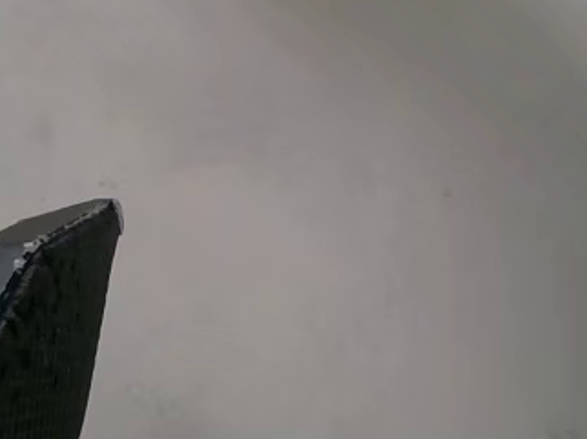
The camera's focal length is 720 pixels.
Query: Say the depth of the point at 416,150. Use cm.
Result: 18.7 centimeters
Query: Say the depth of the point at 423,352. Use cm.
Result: 16.0 centimeters
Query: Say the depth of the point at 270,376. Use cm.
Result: 13.8 centimeters
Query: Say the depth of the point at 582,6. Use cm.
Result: 26.8 centimeters
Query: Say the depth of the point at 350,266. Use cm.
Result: 16.0 centimeters
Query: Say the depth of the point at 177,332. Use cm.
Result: 13.1 centimeters
